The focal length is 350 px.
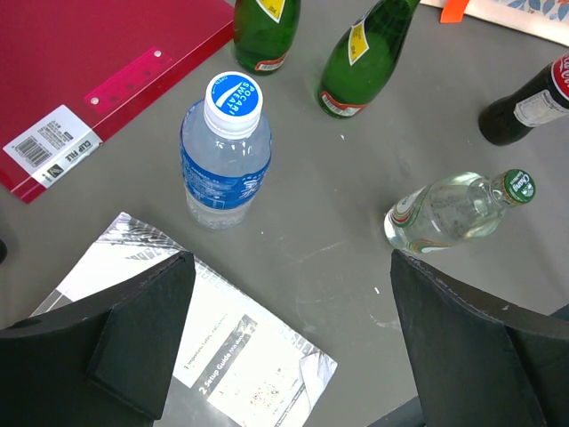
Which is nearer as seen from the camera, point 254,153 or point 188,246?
point 254,153

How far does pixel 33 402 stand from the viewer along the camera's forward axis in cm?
6.3

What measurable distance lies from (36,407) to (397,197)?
40.3 cm

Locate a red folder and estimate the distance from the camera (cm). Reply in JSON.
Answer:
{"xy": [79, 62], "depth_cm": 36.6}

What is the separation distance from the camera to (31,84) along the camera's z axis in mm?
352

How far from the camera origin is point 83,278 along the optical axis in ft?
1.02

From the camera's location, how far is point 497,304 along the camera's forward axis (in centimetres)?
8.6

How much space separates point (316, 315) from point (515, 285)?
0.855ft

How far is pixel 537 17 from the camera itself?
526 millimetres

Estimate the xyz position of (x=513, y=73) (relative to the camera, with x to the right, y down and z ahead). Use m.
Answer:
(0.334, -0.210, 0.512)

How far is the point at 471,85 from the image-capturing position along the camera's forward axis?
0.49m

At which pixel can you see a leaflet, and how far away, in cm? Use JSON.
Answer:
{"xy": [222, 356], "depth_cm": 32.6}

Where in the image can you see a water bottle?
(226, 150)

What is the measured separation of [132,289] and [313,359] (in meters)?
0.27

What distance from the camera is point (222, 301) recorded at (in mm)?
335

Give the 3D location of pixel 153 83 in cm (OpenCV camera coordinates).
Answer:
(-14.7, -14.2, 37.4)

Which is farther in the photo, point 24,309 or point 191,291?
point 24,309

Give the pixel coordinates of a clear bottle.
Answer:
(448, 209)

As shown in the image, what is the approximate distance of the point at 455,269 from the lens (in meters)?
0.41

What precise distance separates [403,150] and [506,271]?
19.8cm

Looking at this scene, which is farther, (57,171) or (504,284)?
(504,284)
